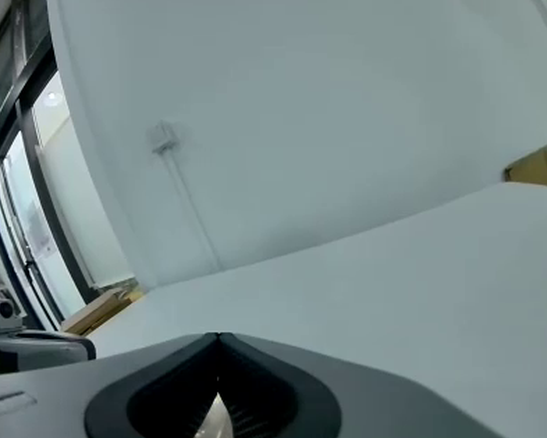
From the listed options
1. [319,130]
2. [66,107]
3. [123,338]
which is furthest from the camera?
[66,107]

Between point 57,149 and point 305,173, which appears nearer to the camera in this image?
point 305,173

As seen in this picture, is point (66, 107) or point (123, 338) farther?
point (66, 107)

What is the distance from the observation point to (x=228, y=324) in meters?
0.358

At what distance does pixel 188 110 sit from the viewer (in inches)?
23.67

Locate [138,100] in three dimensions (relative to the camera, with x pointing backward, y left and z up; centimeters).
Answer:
(-59.4, 45.5, 43.9)

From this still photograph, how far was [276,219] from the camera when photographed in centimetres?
65.1

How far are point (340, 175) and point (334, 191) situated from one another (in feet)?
0.153

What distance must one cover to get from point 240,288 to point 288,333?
0.716 ft

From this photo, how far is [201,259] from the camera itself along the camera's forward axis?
695 mm

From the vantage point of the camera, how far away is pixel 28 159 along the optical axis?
921mm

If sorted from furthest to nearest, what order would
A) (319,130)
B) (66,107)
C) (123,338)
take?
(66,107)
(319,130)
(123,338)

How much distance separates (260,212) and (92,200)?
1.172m

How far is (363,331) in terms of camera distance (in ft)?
0.828

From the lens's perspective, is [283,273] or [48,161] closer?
[283,273]

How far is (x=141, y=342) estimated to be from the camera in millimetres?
358

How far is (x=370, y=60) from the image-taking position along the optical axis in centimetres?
55.2

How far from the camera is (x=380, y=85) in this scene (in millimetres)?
566

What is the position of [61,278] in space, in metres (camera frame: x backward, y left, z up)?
(-1.135, 1.726, -0.497)

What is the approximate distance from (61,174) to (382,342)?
1874 mm

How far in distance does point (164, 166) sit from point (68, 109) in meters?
0.600

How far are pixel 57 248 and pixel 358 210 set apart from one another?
6.312 feet

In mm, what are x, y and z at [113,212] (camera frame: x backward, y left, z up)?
(-666, 619, 36)
